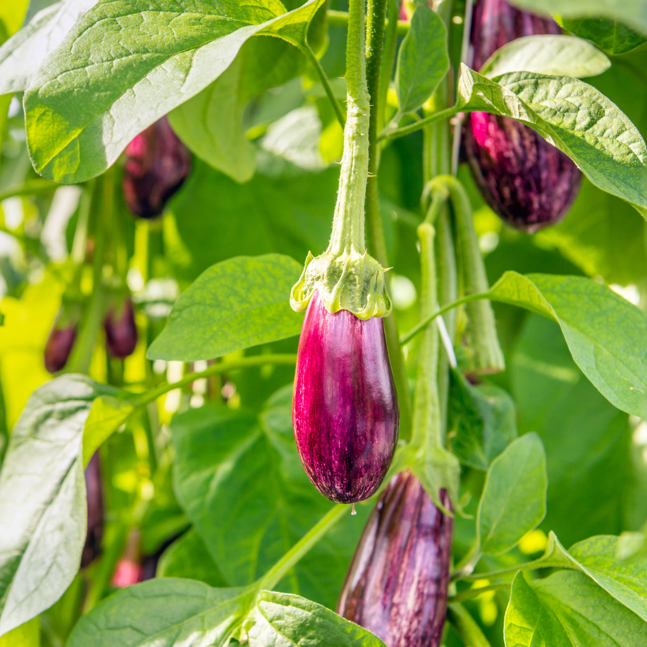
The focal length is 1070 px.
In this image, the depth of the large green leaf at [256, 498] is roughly 0.80m.
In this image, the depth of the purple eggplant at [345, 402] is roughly 0.54m.
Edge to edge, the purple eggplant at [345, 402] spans 0.05m.
